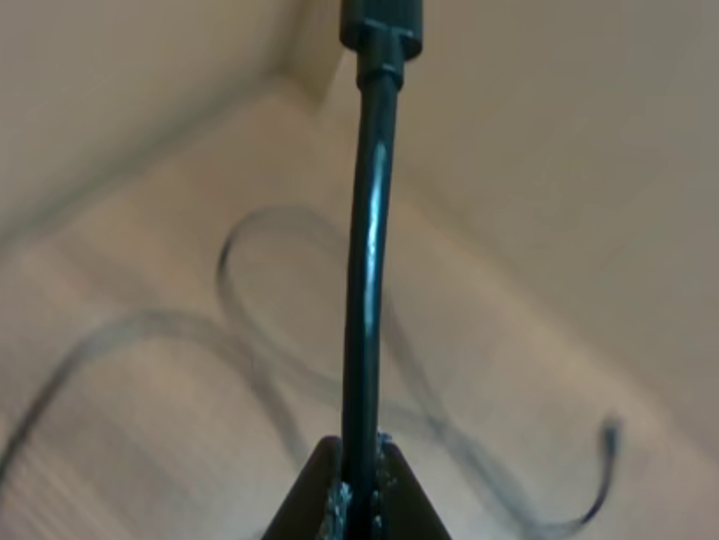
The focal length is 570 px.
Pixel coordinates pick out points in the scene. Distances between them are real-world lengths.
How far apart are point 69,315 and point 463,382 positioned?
1.075 feet

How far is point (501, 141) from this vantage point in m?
0.473

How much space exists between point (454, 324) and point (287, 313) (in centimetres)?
16.0

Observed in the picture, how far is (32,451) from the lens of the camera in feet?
1.237

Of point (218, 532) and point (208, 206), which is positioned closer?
point (218, 532)

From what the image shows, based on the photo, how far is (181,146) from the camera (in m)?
0.543

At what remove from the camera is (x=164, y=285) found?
0.467 m

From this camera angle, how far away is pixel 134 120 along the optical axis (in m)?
0.470

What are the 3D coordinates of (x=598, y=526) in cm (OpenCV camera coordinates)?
(20.3, 21.8, 48.2)

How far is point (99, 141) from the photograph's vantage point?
1.475 feet

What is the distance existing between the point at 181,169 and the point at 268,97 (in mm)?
136

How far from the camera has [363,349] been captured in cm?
8.7

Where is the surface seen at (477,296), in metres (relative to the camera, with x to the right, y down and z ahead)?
(0.117, 0.026, 0.566)

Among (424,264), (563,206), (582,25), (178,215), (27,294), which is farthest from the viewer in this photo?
(424,264)

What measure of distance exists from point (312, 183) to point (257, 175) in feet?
0.179

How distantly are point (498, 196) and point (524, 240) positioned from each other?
1.90 inches

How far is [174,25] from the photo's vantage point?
424 millimetres

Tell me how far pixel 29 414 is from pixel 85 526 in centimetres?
8.5

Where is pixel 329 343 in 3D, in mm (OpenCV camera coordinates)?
(-25, 63, 488)

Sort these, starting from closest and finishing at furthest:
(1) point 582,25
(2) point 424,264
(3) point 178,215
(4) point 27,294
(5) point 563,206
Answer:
1. (1) point 582,25
2. (4) point 27,294
3. (5) point 563,206
4. (3) point 178,215
5. (2) point 424,264

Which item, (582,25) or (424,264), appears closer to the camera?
(582,25)

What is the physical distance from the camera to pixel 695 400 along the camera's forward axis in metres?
0.510

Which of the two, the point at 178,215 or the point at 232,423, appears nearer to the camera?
the point at 232,423
